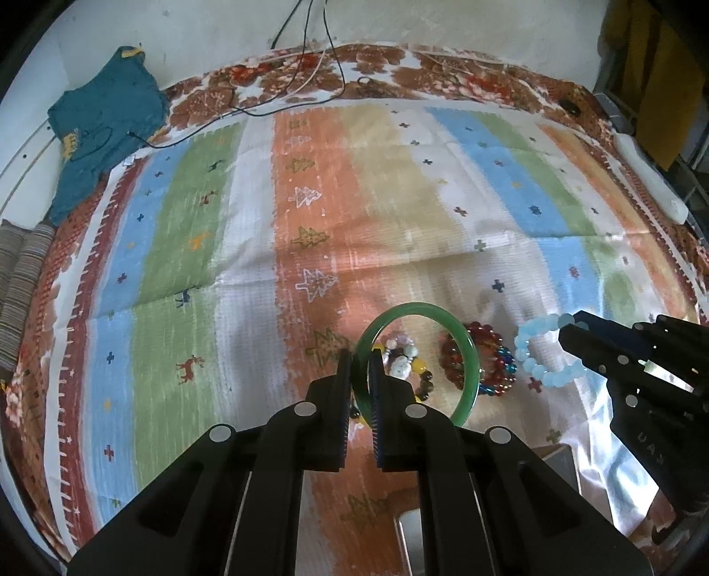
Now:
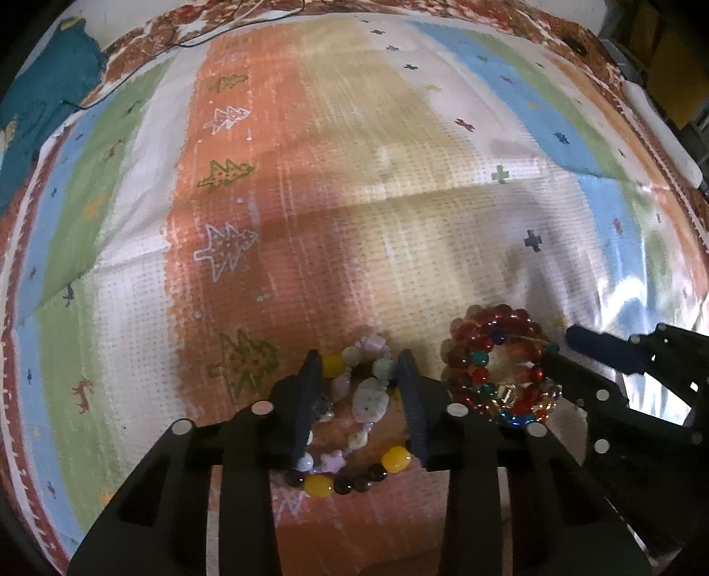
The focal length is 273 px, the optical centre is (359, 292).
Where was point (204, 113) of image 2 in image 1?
[286, 188]
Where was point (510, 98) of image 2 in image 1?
[498, 182]
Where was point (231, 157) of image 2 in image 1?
[313, 226]
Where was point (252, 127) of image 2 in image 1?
[324, 207]
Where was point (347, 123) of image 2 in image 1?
[386, 211]
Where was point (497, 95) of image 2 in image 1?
[488, 181]
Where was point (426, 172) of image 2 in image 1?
[434, 246]
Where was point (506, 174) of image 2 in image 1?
[484, 245]
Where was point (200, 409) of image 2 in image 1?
[299, 372]
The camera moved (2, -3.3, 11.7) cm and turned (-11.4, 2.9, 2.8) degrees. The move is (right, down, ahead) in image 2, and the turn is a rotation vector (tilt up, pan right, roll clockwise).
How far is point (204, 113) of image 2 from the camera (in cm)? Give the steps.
In image 1: (286, 188)
Lens distortion: too large to triangulate
Depth ≈ 17.7 cm
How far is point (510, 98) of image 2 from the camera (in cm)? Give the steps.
In image 1: (498, 182)
Lens distortion: too large to triangulate
Depth ≈ 21.3 cm
